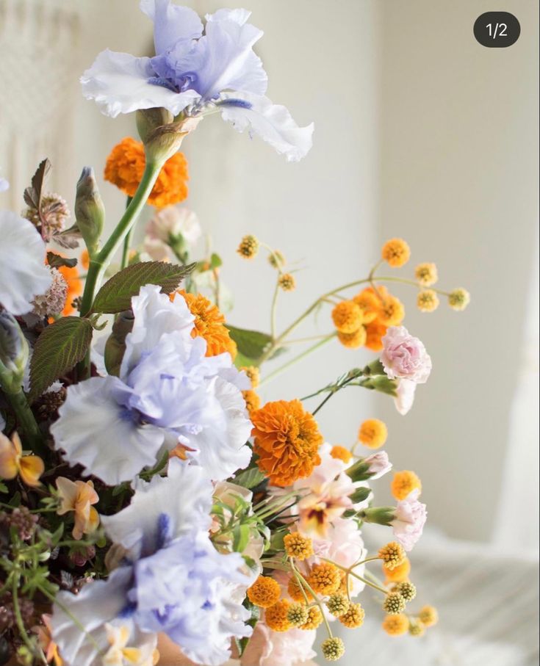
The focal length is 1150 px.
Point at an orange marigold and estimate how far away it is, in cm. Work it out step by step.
Location: (286, 441)
Edges: (278, 400), (293, 482)
Span in the image = √((293 - 278)² + (482 - 400)²) = 83 px
Actual span ≈ 5.1 cm
Distance from the camera = focal length · actual span / span in the image = 1150 · 5.1 / 83 = 70.7 cm
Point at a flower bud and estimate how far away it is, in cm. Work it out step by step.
Location: (89, 209)
Edges: (86, 167), (91, 256)
Span in the image = √((91 - 86)² + (256 - 167)²) = 89 px
Actual span ≈ 5.2 cm
Distance from the camera = focal length · actual span / span in the image = 1150 · 5.2 / 89 = 67.2 cm
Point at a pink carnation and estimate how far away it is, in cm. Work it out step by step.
Location: (409, 520)
Edges: (405, 550), (416, 488)
Span in the image = √((416 - 405)² + (550 - 488)²) = 63 px
Actual span ≈ 3.9 cm
Distance from the camera = focal length · actual span / span in the image = 1150 · 3.9 / 63 = 71.2 cm
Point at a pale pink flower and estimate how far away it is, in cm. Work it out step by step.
Location: (324, 494)
Edges: (311, 535), (331, 447)
Span in the image = √((331 - 311)² + (535 - 447)²) = 90 px
Actual span ≈ 5.2 cm
Distance from the camera = focal length · actual span / span in the image = 1150 · 5.2 / 90 = 66.4 cm
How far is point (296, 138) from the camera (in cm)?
65.1
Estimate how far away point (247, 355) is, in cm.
88.5
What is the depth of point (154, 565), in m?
0.547
